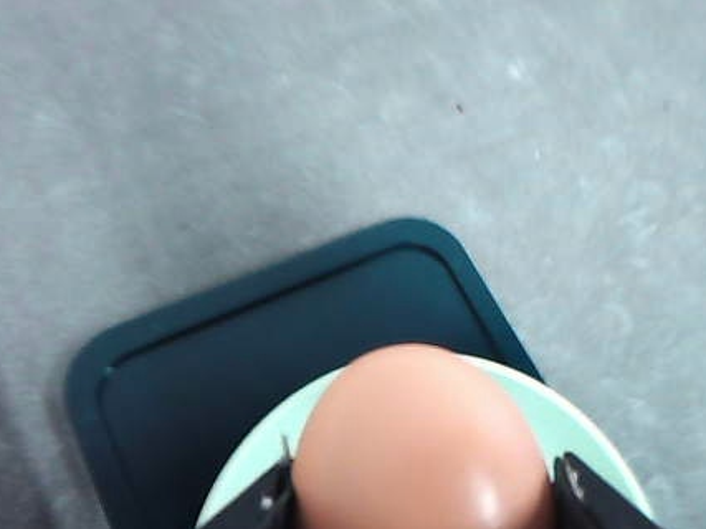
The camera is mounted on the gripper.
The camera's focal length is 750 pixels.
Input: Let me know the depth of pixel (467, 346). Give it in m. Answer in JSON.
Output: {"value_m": 0.302}
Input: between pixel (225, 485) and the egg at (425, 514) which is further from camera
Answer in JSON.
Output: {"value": "pixel (225, 485)"}
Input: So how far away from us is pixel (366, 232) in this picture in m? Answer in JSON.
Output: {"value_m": 0.319}
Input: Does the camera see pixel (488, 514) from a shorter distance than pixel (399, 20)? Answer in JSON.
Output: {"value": true}
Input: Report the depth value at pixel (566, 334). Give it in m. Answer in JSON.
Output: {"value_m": 0.311}
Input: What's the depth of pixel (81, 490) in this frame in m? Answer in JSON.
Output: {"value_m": 0.272}
